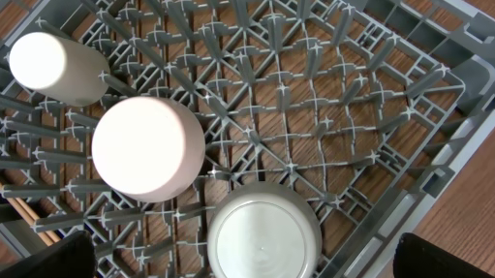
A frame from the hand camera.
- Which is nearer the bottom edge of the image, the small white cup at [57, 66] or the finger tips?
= the finger tips
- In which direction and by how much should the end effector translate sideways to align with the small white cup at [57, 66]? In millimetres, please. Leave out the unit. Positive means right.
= -184
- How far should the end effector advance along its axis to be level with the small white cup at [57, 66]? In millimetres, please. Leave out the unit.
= 233
